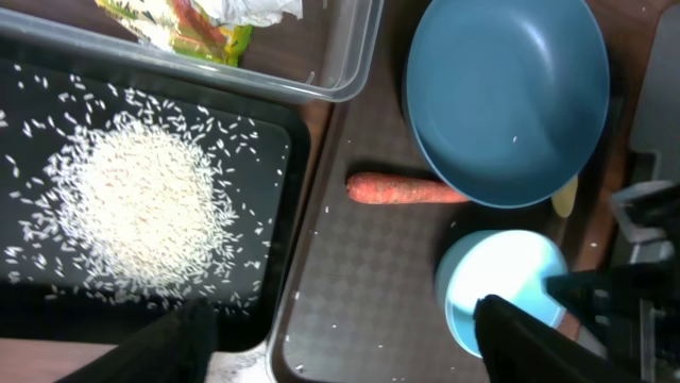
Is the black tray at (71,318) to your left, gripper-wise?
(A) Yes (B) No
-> A
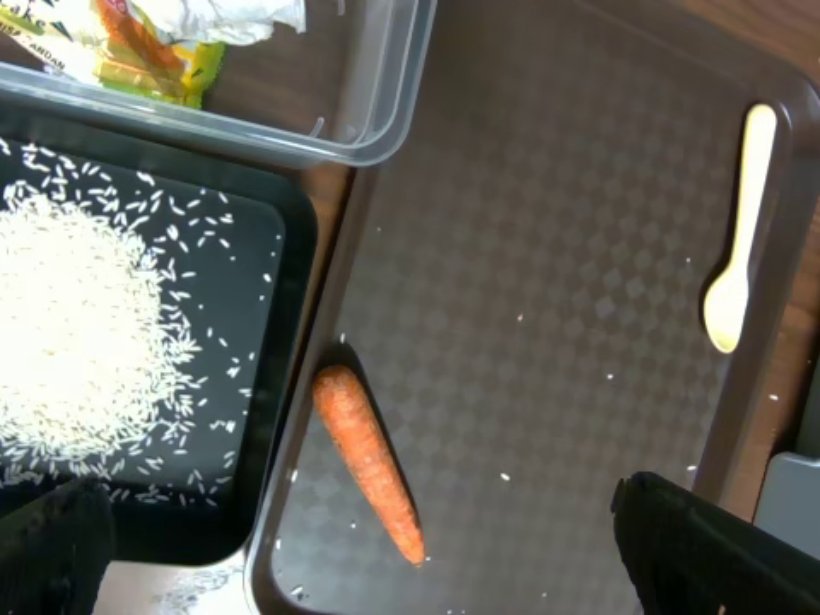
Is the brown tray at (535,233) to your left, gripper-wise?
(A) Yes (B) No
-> B
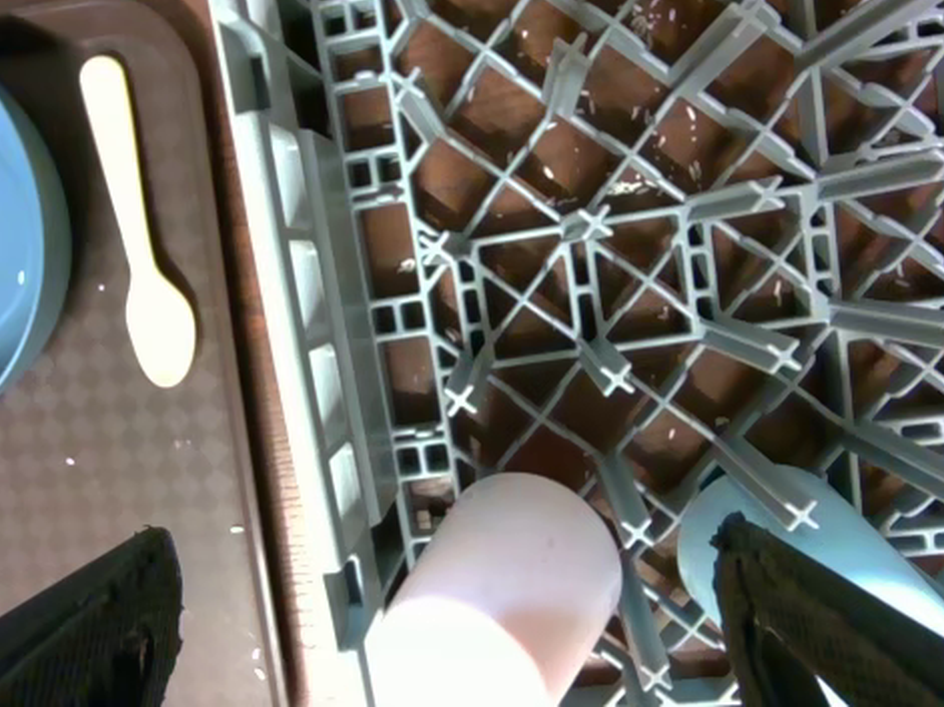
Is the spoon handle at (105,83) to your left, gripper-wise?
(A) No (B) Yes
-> B
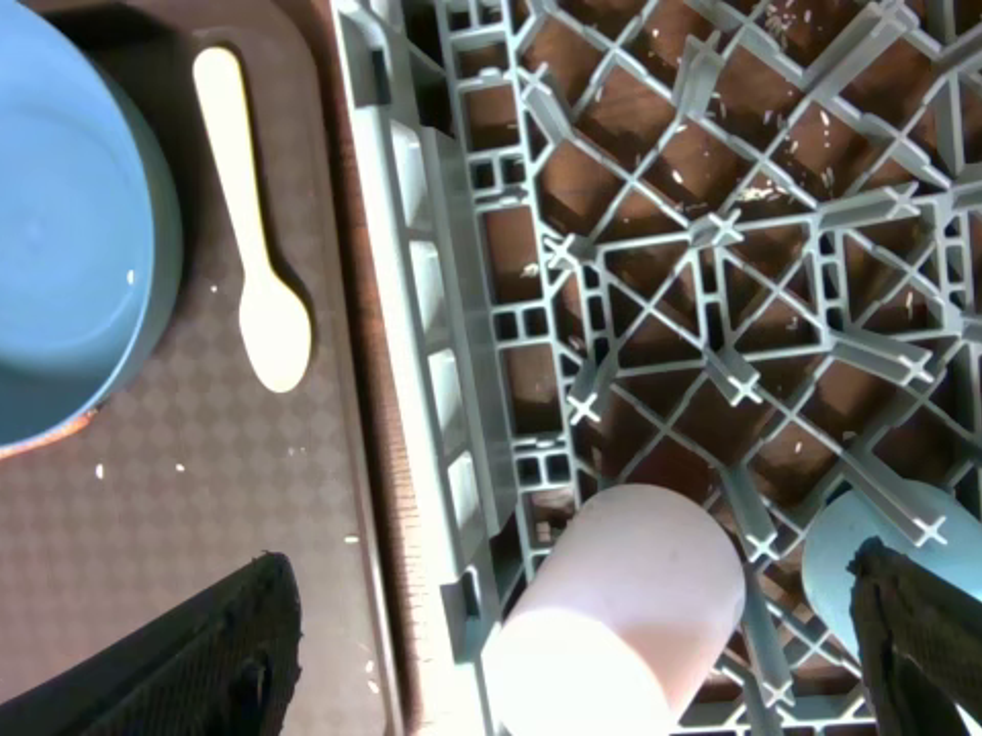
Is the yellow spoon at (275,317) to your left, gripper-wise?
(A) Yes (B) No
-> A
